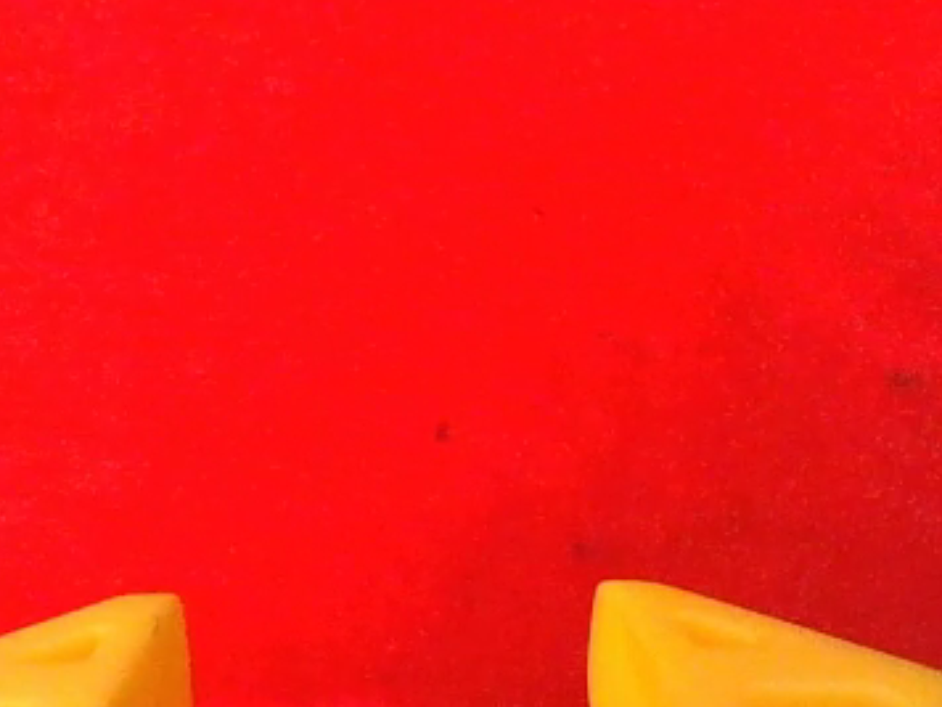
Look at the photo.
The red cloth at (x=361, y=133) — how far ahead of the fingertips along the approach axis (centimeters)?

9.8 cm

